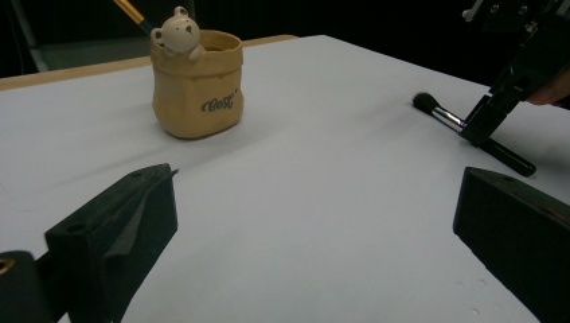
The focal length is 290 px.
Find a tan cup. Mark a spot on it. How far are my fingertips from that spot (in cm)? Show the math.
Where the fingertips would meet: at (310, 177), depth ≈ 11.2 cm
Tan cup: at (198, 96), depth ≈ 24.1 cm
Ahead = object depth - fingertip depth = 24.1 - 11.2 = 12.9 cm
Right of the fingertips ≈ -8.3 cm
Down from the fingertips ≈ -6.1 cm
Distance = √(ahead² + right² + down²) = √(12.9² + (-8.3)² + (-6.1)²) = 16.5 cm
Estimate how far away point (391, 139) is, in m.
0.302
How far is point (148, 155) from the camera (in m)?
0.242
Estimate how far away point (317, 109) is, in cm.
34.1
